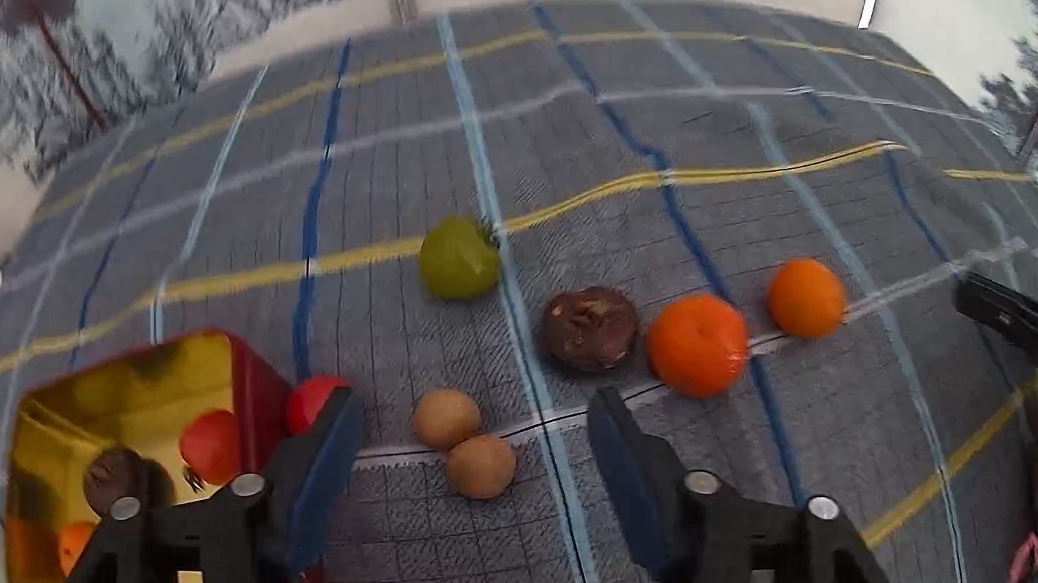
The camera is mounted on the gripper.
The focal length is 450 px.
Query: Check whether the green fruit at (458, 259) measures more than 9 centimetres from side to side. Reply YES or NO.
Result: NO.
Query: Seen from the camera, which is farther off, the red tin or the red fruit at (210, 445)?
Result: red tin
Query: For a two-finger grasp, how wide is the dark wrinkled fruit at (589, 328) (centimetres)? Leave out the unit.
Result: 4.3
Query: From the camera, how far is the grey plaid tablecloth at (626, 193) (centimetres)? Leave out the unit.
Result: 23.4
